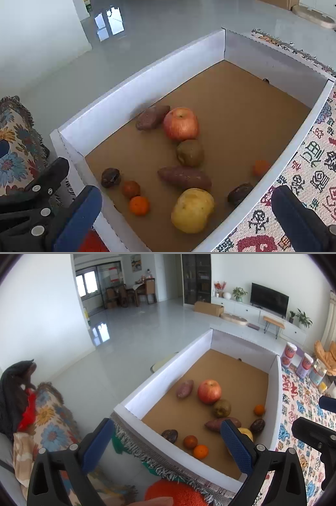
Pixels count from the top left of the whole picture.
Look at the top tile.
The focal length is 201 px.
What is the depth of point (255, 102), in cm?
41.7
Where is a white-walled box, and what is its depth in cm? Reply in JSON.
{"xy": [129, 94], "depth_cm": 37.2}
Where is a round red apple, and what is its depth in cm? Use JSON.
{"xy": [181, 124], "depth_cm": 34.2}
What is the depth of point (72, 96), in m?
1.394
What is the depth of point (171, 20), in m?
2.036
